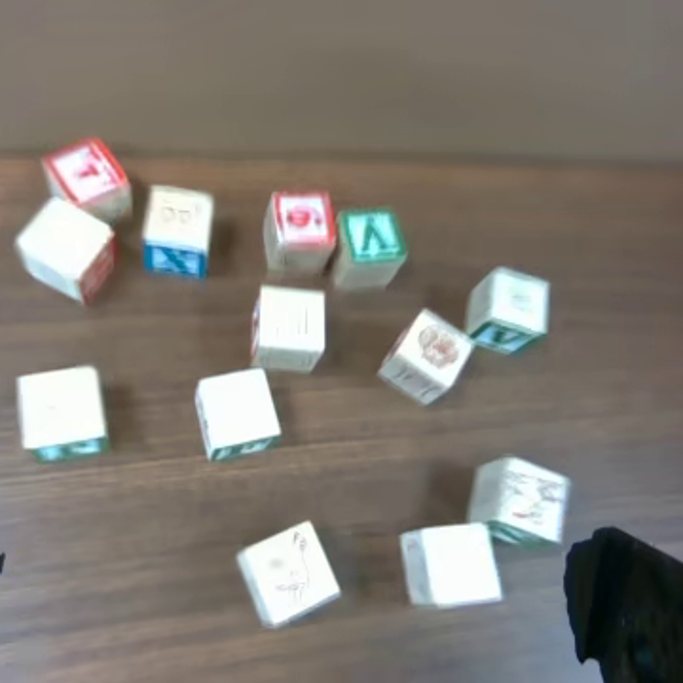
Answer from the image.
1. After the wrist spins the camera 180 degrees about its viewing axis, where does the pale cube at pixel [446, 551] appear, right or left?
Left
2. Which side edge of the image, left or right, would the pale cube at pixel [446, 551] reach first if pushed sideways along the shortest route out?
Right
